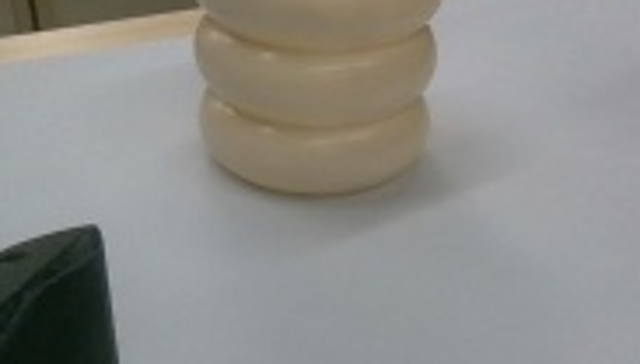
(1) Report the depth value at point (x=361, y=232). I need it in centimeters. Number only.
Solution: 30.3
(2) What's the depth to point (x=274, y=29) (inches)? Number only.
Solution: 11.1
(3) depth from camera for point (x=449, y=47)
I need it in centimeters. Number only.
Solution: 47.5
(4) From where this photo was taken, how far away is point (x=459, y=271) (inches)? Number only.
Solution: 11.1
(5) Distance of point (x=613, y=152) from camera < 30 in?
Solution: Yes.
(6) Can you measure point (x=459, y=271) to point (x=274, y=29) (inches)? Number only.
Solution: 4.4
